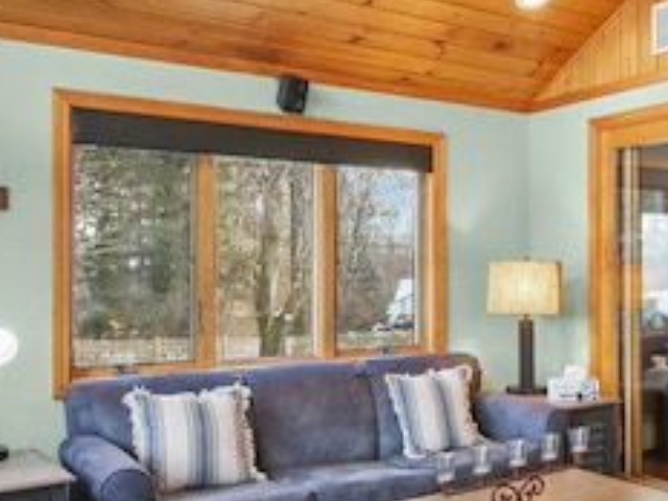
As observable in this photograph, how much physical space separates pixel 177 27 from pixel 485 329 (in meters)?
2.31

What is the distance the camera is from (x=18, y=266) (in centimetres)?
402

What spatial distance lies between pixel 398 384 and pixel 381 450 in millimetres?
332

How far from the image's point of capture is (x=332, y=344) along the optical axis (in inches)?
185

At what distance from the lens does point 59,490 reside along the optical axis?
3.27 m

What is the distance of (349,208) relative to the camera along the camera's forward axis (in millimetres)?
4796

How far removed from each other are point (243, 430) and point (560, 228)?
2.26m

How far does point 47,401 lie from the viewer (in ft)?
13.2

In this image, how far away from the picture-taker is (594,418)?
4.19m

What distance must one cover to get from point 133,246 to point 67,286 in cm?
36

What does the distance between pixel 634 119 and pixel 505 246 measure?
3.82 feet

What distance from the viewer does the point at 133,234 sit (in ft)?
14.2

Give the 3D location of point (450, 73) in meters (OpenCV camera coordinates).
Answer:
(0.68, -0.99, 4.79)

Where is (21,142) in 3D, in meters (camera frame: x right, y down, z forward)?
(-1.26, -0.45, 4.04)

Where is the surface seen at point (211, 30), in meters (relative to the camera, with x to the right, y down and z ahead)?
(-0.52, -1.02, 4.24)

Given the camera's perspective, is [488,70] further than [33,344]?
Yes

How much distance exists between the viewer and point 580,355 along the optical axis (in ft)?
15.6

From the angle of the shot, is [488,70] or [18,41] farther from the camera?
[488,70]

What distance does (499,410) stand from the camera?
4.26 meters

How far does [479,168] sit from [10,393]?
2.66 meters
